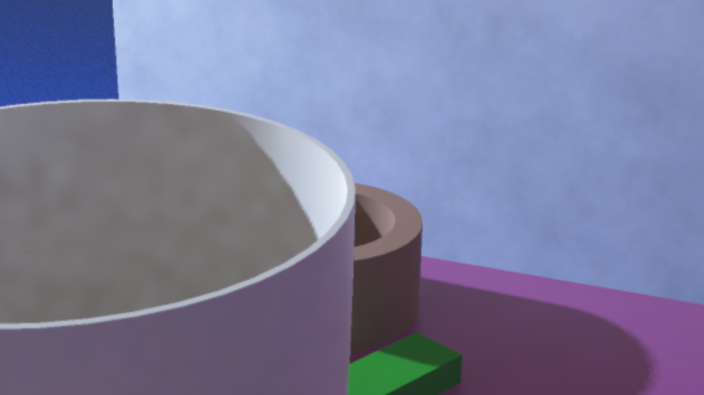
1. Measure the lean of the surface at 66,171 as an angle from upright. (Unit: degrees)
1
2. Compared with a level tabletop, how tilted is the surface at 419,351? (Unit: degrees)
0
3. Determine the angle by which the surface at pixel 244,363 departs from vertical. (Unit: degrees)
1
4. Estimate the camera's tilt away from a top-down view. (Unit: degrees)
68
